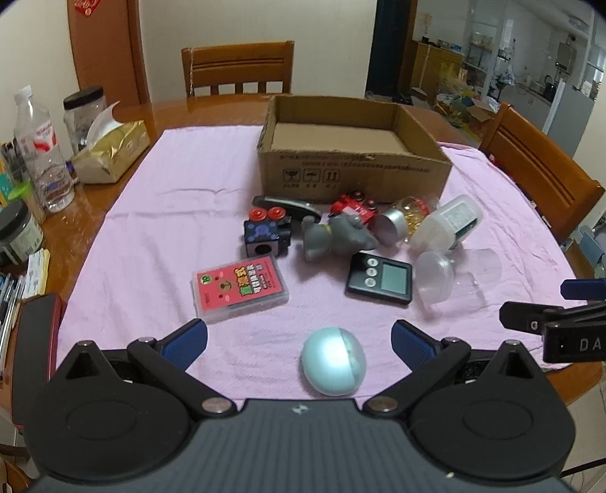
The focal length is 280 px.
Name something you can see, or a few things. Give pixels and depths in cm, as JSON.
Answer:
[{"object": "gold-filled jar", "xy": [398, 222], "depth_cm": 29.1}, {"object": "empty cardboard box", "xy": [356, 178], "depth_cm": 33.3}, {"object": "grey toy", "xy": [333, 236], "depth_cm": 27.3}, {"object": "red card case", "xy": [238, 288], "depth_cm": 26.0}, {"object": "black timer", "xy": [378, 278], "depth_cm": 27.7}, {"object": "dark cube toy", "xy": [267, 233], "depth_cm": 28.4}]

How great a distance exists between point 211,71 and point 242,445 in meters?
1.027

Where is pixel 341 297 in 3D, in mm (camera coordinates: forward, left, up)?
(271, -40, -42)

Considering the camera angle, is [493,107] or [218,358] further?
[493,107]

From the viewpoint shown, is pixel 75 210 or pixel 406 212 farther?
pixel 75 210

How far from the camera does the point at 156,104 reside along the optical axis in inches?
25.18

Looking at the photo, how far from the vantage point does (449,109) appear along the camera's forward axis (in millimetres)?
2874

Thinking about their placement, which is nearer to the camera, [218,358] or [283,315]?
[218,358]

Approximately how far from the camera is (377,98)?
119.79 inches

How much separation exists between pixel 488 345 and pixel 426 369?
23.5cm

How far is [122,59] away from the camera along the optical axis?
134.1 centimetres

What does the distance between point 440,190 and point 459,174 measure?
6.17 inches

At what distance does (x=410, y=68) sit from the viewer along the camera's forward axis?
2998mm

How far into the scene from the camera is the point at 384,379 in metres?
0.218

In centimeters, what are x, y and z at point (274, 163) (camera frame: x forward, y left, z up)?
(31.3, 2.9, 10.6)

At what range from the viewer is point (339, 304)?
26.6 centimetres

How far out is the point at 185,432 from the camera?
1.87 inches

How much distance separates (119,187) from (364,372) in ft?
1.419
